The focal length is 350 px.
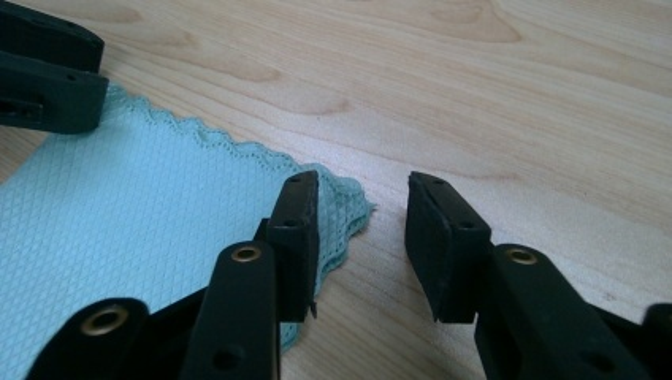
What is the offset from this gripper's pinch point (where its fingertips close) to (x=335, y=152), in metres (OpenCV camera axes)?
(-0.009, -0.022, 0.013)

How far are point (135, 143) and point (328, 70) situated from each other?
0.083 meters

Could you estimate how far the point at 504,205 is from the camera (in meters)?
0.112

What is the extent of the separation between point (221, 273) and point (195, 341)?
0.015 m

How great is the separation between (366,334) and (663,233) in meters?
0.095

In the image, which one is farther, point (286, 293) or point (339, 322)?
point (339, 322)

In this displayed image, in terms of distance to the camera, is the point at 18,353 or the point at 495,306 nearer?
the point at 495,306

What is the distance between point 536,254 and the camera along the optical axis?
0.068 m

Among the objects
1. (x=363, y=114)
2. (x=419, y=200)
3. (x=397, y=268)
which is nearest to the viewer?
(x=419, y=200)

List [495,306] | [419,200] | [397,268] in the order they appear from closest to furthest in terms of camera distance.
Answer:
1. [495,306]
2. [419,200]
3. [397,268]

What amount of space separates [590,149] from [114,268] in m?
0.167

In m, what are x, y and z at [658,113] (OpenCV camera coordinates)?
(0.114, -0.027, 0.120)

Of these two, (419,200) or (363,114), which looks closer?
(419,200)

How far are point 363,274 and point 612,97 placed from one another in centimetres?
11.2

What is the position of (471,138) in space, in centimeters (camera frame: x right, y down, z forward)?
(4.9, -1.9, 12.3)

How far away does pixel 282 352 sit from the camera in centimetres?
9.9

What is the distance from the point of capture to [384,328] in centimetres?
10.0

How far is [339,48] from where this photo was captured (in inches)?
5.76

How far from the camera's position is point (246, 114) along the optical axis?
0.448ft

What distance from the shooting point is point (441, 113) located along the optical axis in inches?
5.05

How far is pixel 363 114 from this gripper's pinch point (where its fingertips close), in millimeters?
42

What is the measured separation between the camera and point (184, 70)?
0.149 meters

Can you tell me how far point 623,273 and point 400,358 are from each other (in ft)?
0.231

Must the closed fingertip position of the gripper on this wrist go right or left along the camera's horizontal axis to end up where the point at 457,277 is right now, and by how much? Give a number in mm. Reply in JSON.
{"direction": "right", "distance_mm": 16}

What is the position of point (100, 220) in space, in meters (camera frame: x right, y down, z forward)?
(-0.084, 0.011, 0.123)

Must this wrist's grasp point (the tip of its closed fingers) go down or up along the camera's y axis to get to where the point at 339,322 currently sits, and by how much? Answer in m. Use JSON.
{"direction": "down", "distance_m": 0.031}

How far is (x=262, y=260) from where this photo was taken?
0.067 metres
